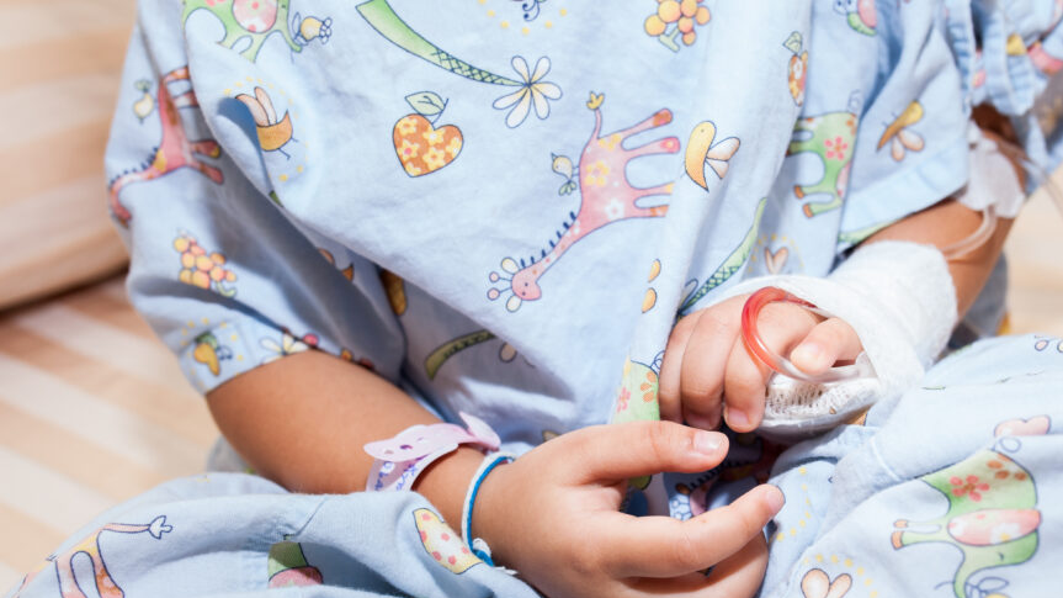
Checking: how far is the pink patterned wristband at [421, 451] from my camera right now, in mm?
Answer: 630 mm or so.
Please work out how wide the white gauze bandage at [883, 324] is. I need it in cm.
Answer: Maybe 6.8 cm.
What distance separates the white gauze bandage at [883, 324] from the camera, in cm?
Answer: It's 58.5 cm away.
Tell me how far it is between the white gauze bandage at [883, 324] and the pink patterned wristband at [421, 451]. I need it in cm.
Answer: They're about 19.3 cm apart.
